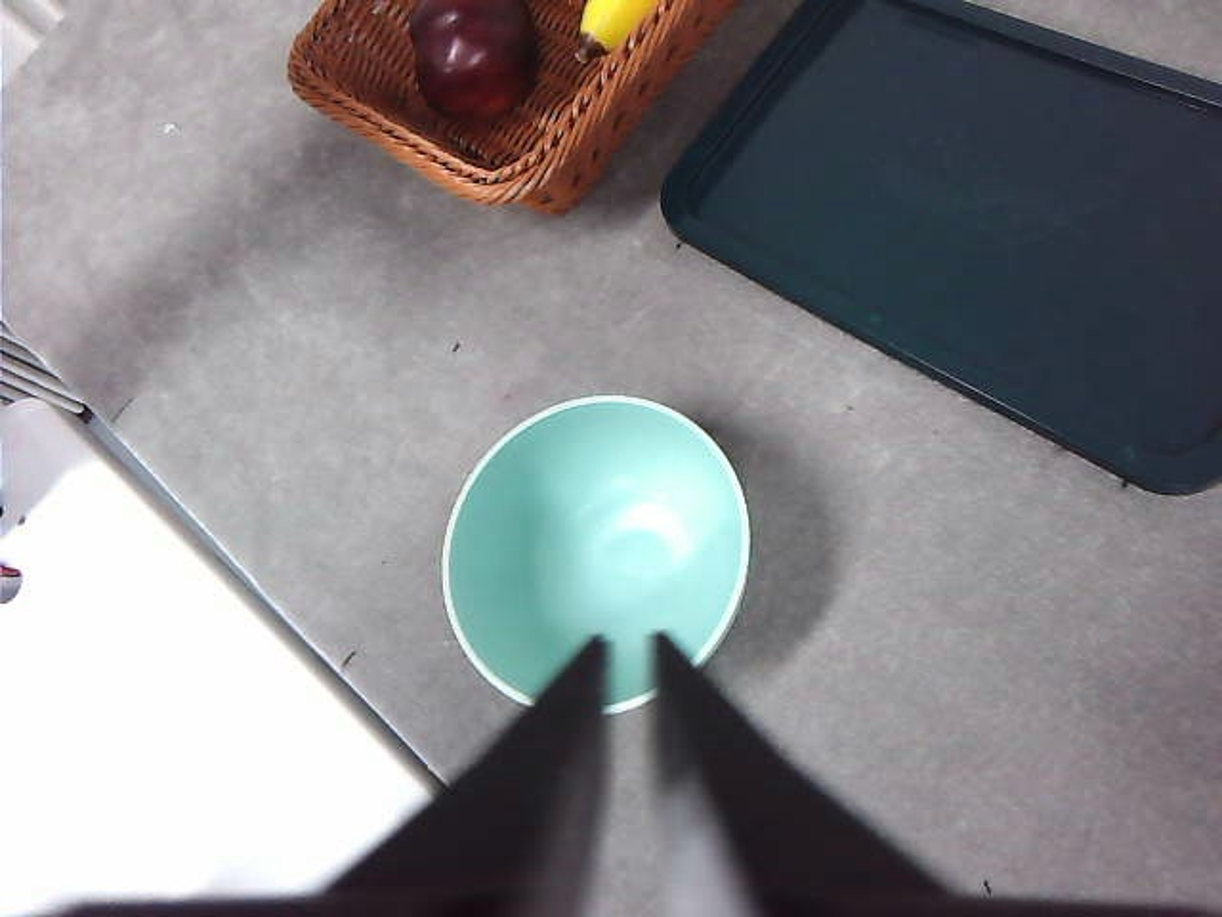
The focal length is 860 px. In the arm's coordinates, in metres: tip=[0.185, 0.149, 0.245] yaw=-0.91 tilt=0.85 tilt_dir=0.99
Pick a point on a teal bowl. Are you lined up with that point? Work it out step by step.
Teal bowl: at (596, 545)
Going straight down, the gripper lands at: (835, 774)
Error right in the picture ≈ -0.089 m
Error up in the picture ≈ 0.091 m
Picture right, in the arm's axes = (cos(yaw), sin(yaw)) = (cos(-0.91), sin(-0.91)) = (0.614, -0.790)
Picture up, in the arm's axes = (-sin(yaw), cos(yaw)) = (0.790, 0.614)
Move = error right × picture right + error up × picture up = -0.089 × (0.614, -0.790) + 0.091 × (0.790, 0.614) = (0.017, 0.126) m
Target = tip + move = (0.185, 0.149) + (0.017, 0.126) = (0.202, 0.275) m
Distance to move = √(0.017² + 0.126²) = 0.127 m
Lined up (within 0.02 m)? 0.127 ≥ 0.02, so no
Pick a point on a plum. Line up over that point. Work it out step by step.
Plum: at (474, 46)
Going straight down, the gripper lands at: (835, 774)
Error right in the picture ≈ -0.133 m
Error up in the picture ≈ 0.332 m
Picture right, in the arm's axes = (cos(yaw), sin(yaw)) = (cos(-0.91), sin(-0.91)) = (0.614, -0.790)
Picture up, in the arm's axes = (-sin(yaw), cos(yaw)) = (0.790, 0.614)
Move = error right × picture right + error up × picture up = -0.133 × (0.614, -0.790) + 0.332 × (0.790, 0.614) = (0.181, 0.309) m
Target = tip + move = (0.185, 0.149) + (0.181, 0.309) = (0.366, 0.458) m
Distance to move = √(0.181² + 0.309²) = 0.358 m
Lined up before the move (within 0.02 m)? 0.358 ≥ 0.02, so no
